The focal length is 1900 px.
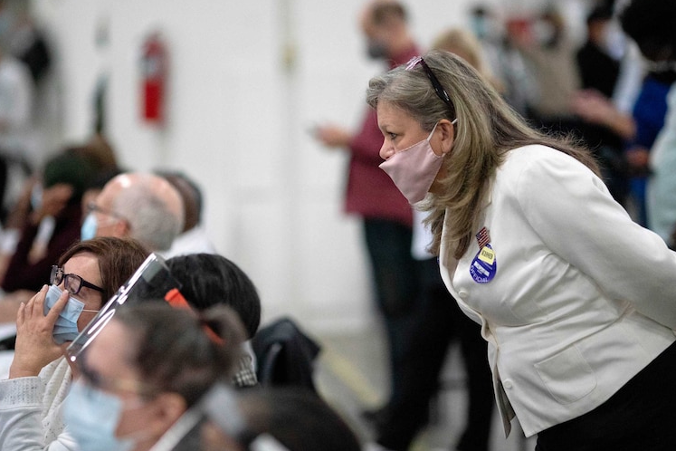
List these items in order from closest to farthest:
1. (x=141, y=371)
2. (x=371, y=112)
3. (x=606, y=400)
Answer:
(x=141, y=371) → (x=606, y=400) → (x=371, y=112)

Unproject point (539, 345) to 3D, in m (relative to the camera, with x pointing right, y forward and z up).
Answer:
(0.43, 4.08, -0.26)

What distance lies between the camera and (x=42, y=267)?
7958 mm

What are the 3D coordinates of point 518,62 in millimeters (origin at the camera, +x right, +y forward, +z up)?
(1197, 12586, 1080)

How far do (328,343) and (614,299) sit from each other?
32.1 ft

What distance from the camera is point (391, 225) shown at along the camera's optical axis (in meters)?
9.28

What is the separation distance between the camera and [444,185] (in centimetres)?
424

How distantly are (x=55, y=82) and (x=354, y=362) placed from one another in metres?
8.49

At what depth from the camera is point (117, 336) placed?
128 inches

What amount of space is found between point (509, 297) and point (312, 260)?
408 inches

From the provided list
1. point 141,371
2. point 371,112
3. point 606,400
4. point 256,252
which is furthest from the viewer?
point 256,252

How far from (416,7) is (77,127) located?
11.1ft

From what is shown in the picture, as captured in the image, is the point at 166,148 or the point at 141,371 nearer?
the point at 141,371

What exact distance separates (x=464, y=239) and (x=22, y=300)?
12.3ft

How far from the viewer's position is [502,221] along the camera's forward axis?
159 inches

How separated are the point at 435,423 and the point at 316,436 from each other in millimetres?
7284

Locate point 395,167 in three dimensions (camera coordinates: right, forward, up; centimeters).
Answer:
(13, 442, 13)

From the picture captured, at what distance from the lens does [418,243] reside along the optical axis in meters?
8.85

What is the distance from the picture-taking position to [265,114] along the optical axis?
14.1 meters

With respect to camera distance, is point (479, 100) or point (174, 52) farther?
point (174, 52)

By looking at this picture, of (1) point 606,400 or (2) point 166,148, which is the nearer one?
(1) point 606,400

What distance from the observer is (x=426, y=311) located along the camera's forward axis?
842 cm

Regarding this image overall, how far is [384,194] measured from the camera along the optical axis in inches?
362
